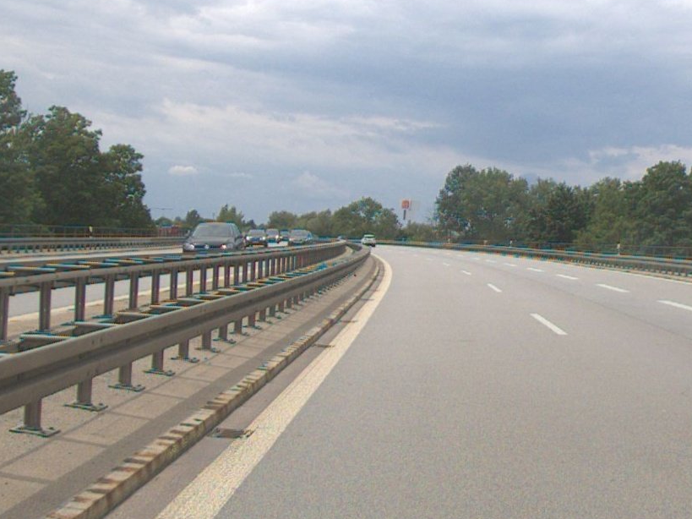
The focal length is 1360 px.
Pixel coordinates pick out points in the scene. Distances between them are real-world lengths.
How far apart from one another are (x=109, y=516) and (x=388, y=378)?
7577mm

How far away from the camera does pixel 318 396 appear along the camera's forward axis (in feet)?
43.8

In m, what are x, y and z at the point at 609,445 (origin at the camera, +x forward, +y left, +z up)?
(10.02, -1.96, -1.32)

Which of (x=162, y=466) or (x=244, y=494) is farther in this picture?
(x=162, y=466)

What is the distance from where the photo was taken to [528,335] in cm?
2114

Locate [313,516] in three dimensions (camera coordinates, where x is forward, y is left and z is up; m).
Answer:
(7.70, 0.18, -1.37)

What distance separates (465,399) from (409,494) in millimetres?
4704

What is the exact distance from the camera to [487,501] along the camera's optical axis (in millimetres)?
7913

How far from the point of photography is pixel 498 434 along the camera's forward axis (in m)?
10.6

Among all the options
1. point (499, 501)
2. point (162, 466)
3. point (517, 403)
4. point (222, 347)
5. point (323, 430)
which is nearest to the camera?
point (499, 501)

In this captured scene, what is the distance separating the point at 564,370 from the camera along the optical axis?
50.9 feet

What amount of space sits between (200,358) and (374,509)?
731cm

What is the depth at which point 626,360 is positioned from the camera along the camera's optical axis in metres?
16.9

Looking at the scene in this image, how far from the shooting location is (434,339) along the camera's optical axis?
20.1m

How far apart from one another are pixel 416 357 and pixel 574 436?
23.0ft

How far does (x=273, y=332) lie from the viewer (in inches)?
770

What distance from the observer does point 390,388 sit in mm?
13749

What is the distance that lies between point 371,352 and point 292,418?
6.65 m

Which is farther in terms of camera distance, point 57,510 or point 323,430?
point 323,430

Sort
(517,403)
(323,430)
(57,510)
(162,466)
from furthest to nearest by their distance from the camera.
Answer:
(517,403) → (323,430) → (162,466) → (57,510)

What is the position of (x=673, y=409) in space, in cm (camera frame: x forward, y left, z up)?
(1208, -294, -129)

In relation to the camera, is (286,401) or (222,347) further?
(222,347)

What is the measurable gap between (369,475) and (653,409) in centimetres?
422
